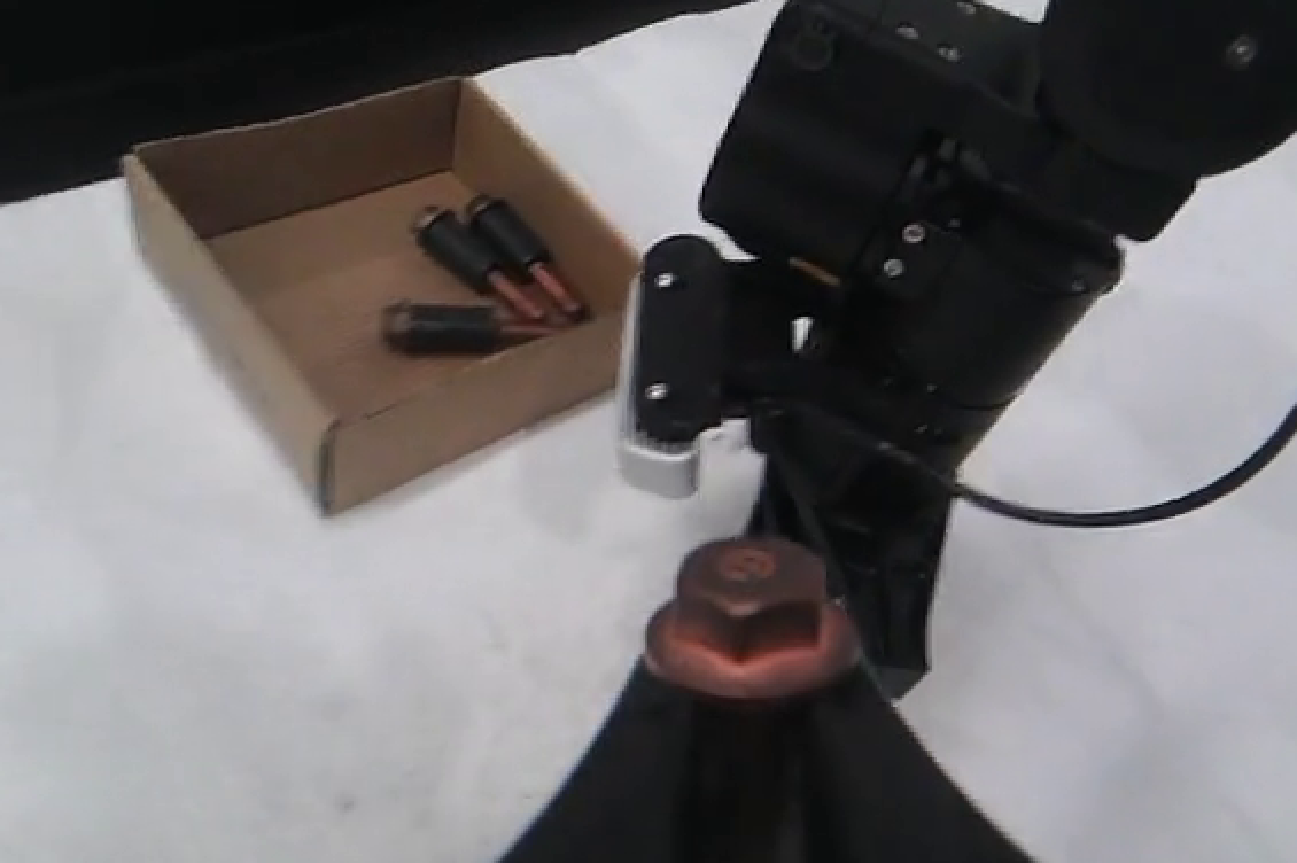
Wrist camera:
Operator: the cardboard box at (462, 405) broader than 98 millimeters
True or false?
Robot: true
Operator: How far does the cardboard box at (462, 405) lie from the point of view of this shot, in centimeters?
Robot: Estimated at 42.5 centimeters.
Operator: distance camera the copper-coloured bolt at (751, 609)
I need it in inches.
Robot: 4.0 inches from the camera.
